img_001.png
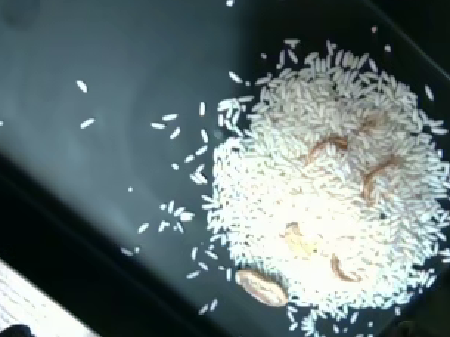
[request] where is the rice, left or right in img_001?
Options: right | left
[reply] right
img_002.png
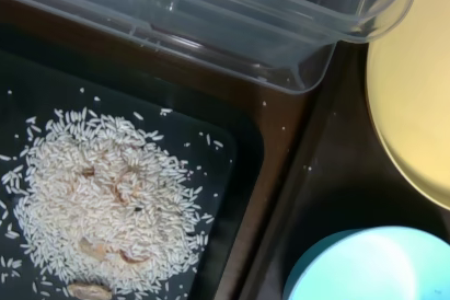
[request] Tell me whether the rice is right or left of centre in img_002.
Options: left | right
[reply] left
